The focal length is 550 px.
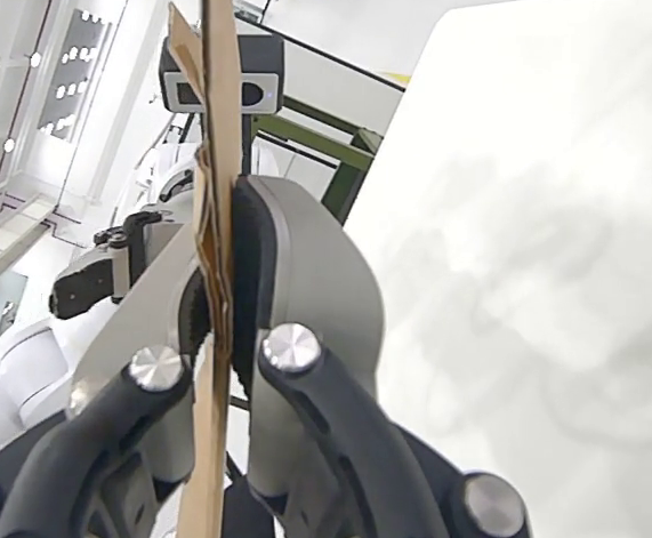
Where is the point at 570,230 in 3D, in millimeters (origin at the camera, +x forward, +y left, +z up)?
(344, -147, 25)

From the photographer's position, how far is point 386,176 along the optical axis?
626mm

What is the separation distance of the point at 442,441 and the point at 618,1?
0.32 metres

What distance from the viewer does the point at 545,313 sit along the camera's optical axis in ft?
1.13

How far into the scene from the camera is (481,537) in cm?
7.2

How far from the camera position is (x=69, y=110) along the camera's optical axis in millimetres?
5651

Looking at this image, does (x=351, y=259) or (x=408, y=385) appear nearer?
(x=351, y=259)

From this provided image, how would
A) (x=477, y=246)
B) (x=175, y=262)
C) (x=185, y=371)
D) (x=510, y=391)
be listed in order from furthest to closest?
(x=477, y=246) > (x=510, y=391) > (x=175, y=262) > (x=185, y=371)

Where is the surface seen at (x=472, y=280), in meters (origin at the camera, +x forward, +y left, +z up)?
(0.424, -0.108, -0.006)

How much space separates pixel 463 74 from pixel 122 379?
52.8cm

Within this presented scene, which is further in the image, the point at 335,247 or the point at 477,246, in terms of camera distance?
the point at 477,246

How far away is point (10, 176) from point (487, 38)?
22.021 feet

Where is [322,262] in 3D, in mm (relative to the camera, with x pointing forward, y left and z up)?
(98, 1, 2)

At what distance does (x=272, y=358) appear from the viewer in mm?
83

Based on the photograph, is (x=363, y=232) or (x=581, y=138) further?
(x=363, y=232)

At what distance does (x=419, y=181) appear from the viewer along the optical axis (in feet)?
1.81

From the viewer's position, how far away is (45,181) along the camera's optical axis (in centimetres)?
594.8

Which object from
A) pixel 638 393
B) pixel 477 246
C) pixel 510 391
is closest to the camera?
pixel 638 393

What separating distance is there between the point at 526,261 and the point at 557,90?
0.13 m

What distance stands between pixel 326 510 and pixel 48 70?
6.60 meters

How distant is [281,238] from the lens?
99 millimetres

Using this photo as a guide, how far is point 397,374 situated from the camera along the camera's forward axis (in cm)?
48.4

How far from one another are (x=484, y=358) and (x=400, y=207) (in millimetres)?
226
